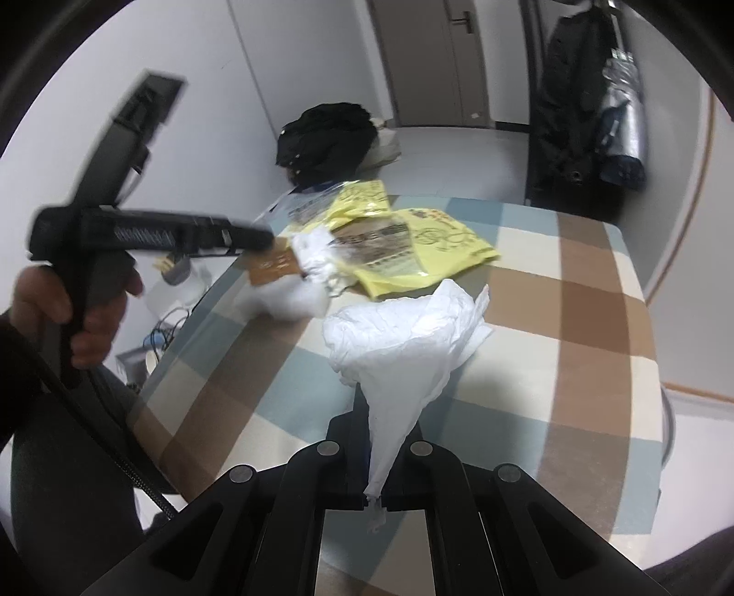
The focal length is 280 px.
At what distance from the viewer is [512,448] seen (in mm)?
134

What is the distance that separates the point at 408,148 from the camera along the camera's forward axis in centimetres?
162.1

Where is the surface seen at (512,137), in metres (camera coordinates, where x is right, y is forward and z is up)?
(1.020, 1.604, 1.341)

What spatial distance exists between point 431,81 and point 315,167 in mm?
1612

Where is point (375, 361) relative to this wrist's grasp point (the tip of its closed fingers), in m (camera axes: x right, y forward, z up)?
(-0.001, -0.018, 0.019)

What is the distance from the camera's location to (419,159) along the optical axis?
1453 millimetres

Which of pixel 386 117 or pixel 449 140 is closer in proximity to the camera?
pixel 449 140

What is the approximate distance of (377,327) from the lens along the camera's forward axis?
0.120 meters

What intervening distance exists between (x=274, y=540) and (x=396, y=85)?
2.672 m

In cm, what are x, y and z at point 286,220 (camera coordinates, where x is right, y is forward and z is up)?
(-11.7, 34.8, 13.0)

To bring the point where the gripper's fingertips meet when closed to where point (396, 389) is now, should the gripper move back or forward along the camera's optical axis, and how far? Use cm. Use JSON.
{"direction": "back", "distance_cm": 2.9}

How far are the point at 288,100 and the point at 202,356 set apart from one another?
1469 millimetres

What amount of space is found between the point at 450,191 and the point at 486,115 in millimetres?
1341

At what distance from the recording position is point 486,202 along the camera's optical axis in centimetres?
28.3

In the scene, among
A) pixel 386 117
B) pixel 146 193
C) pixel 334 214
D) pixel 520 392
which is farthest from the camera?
pixel 386 117

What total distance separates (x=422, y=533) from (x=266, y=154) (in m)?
1.423

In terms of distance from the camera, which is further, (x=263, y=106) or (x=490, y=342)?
(x=263, y=106)

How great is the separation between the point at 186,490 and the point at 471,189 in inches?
52.95

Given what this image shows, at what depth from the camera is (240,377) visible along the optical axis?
0.205m

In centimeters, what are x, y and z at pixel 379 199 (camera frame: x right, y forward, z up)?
(0.5, 29.4, 13.1)

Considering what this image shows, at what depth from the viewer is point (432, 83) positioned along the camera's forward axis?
1667 millimetres

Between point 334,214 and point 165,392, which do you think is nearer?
point 165,392

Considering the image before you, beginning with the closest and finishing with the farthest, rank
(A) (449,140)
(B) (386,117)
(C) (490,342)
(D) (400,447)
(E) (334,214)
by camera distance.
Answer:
1. (D) (400,447)
2. (C) (490,342)
3. (E) (334,214)
4. (A) (449,140)
5. (B) (386,117)

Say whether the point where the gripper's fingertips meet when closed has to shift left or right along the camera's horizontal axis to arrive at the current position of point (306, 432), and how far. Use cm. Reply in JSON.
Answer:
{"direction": "left", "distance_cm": 4.5}

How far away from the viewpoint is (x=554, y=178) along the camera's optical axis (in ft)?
1.137

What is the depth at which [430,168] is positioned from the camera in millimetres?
1349

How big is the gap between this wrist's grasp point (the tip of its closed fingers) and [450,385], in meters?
0.061
